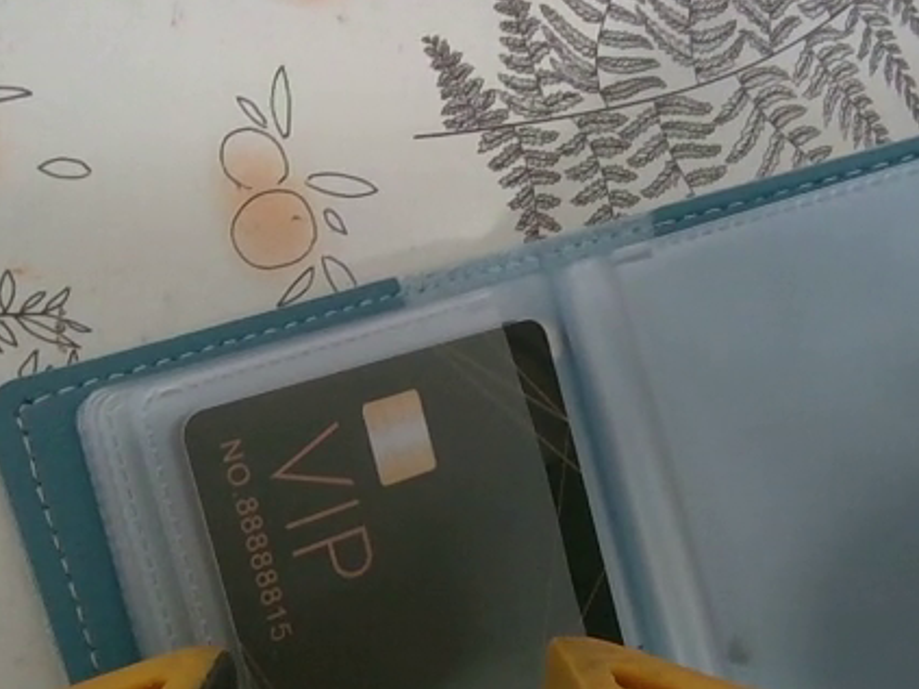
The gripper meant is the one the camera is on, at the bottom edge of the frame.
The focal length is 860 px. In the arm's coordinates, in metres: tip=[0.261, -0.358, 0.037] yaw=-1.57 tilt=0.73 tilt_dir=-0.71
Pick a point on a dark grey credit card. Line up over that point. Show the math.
Dark grey credit card: pixel (381, 542)
Going straight down, the gripper lands at: (333, 659)
Error right in the image ≈ 0.007 m
Error up in the image ≈ 0.014 m
Image right, in the arm's axes = (cos(yaw), sin(yaw)) = (cos(-1.57), sin(-1.57)) = (0.001, -1.000)
Image up, in the arm's axes = (-sin(yaw), cos(yaw)) = (1.000, 0.001)
Move = error right × image right + error up × image up = 0.007 × (0.001, -1.000) + 0.014 × (1.000, 0.001) = (0.014, -0.007) m
Goal = tip + move = (0.261, -0.358) + (0.014, -0.007) = (0.275, -0.365) m
Length of the move = √(0.014² + (-0.007)²) = 0.016 m
Lined up already (within 0.02 m)? 0.016 < 0.02, so yes
